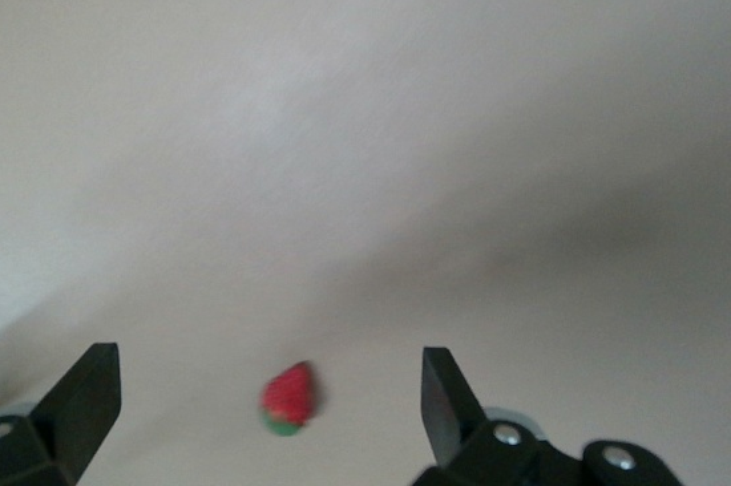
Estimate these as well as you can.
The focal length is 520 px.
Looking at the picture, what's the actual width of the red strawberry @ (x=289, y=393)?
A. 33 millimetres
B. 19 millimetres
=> A. 33 millimetres
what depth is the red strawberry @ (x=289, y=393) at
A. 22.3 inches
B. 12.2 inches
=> B. 12.2 inches
